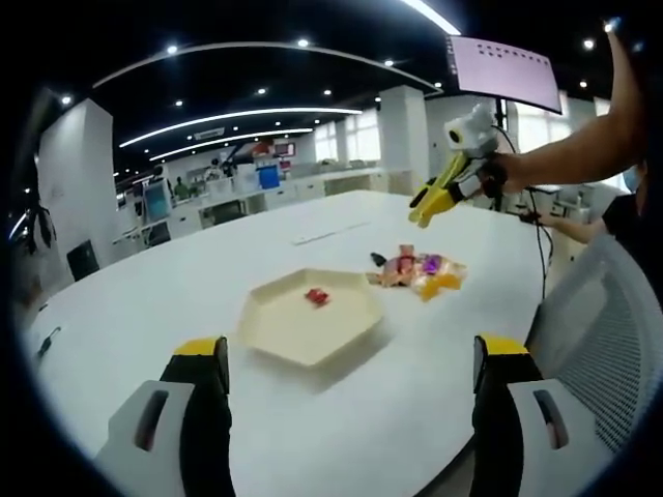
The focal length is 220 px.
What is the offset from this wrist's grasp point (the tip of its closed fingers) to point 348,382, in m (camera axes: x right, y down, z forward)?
(0.004, 0.101, 0.084)

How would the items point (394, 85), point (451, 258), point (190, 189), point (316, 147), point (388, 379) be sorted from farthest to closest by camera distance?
point (316, 147)
point (190, 189)
point (394, 85)
point (451, 258)
point (388, 379)

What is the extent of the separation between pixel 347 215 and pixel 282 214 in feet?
1.127

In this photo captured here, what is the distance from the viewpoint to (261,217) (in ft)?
3.283

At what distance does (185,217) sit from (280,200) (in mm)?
1130

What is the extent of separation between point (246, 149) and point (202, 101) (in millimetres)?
2573

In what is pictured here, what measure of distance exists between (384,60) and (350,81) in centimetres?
122.3

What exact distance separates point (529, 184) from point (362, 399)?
1.289 feet

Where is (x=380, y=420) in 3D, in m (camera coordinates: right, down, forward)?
(0.033, 0.169, 0.159)

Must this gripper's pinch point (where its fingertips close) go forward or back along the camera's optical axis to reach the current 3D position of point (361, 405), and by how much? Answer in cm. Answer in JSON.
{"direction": "forward", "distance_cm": 5.5}

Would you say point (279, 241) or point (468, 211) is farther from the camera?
point (468, 211)

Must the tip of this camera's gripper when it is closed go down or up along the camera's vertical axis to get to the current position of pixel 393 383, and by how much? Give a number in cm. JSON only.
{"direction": "down", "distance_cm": 10.0}

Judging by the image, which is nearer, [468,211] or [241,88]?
[468,211]

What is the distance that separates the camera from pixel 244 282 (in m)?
0.436

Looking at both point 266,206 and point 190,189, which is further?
point 190,189

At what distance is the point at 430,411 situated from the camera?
0.522 feet

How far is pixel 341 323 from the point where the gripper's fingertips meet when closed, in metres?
0.185

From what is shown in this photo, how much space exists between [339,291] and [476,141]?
33.2cm

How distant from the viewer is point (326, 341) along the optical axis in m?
0.267

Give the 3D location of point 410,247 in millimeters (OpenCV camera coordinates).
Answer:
(152, 5, 506)

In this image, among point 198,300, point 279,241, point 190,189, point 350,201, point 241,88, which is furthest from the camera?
point 190,189

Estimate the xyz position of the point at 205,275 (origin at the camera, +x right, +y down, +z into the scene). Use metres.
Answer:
(-0.360, 0.076, 0.471)

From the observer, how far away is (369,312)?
0.309 meters

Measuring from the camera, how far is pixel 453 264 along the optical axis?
382 millimetres

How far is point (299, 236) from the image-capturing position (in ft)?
2.249

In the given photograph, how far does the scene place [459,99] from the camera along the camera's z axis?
3650 millimetres

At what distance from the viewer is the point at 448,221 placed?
0.701 meters
